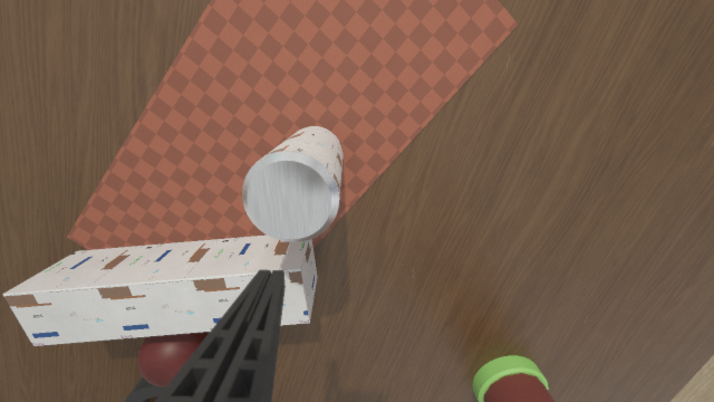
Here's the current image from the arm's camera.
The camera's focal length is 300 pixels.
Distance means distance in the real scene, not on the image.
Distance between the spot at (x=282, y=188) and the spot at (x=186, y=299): 0.169 m
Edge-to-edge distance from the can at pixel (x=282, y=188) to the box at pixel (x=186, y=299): 0.056 m
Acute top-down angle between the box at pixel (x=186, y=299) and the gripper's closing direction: 7°
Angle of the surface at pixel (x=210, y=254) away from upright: 0°
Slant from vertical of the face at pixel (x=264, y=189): 90°
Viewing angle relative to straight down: 20°
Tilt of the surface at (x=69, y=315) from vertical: 90°
